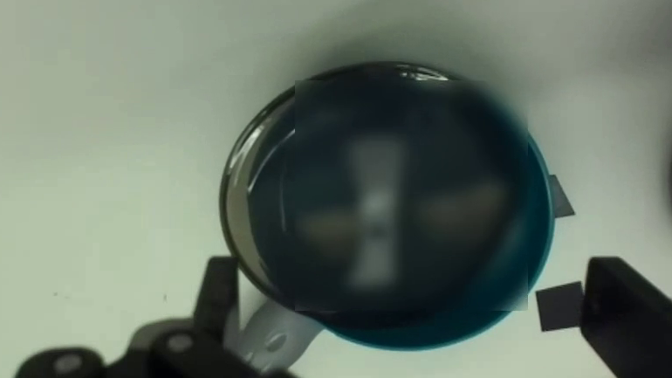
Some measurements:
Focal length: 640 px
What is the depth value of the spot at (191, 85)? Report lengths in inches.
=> approx. 10.4 in
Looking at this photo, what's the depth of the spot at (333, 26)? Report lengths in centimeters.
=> approx. 24.6 cm
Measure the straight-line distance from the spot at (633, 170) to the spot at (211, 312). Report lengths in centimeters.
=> approx. 18.4 cm
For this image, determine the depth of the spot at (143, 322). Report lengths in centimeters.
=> approx. 30.9 cm
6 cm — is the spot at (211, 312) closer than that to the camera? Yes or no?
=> no
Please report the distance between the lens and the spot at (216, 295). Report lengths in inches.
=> approx. 5.2 in
